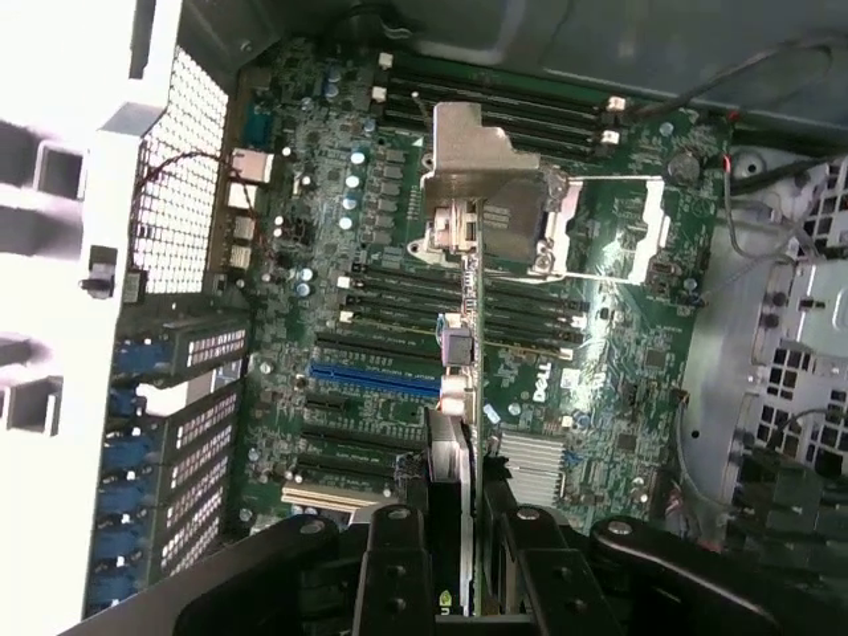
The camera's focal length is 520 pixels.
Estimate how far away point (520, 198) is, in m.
0.328
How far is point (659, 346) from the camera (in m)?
0.339
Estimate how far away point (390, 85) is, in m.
0.314
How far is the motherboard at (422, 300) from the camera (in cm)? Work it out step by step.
Physical size ≈ 29.4 cm
Edges: (237, 278), (690, 334)
Apparent size = √((690 − 237)² + (334 − 278)²) = 456 px
Distance from the camera = focal length × physical size ÷ apparent size = 520 × 29.4 ÷ 456 = 33.5 cm
